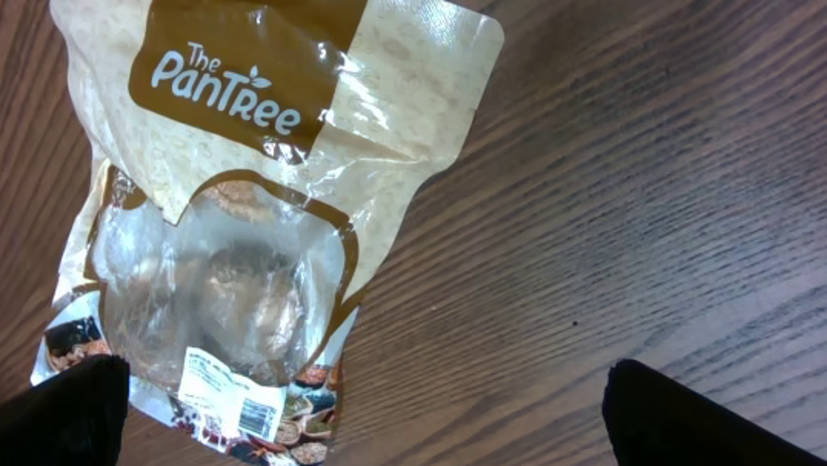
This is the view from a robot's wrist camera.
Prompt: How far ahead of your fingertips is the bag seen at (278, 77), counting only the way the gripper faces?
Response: 91 mm

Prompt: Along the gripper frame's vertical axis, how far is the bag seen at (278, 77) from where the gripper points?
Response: 40 mm up

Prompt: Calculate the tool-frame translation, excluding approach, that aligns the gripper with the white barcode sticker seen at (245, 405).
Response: 55 mm left; 101 mm down

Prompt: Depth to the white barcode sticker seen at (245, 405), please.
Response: 218 mm

